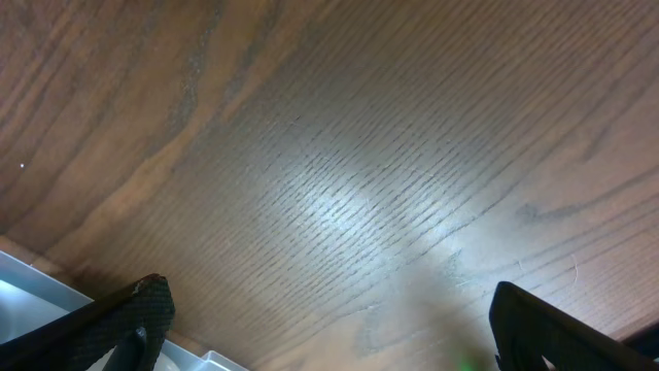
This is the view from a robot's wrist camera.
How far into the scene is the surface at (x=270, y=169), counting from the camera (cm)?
20.5 centimetres
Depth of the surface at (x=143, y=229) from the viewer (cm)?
22.0 centimetres
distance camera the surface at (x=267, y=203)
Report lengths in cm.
21.6 centimetres
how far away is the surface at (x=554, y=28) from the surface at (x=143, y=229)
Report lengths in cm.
27.1 centimetres
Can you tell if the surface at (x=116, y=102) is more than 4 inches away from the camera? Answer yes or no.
Yes
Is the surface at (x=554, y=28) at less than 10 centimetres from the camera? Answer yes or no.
No
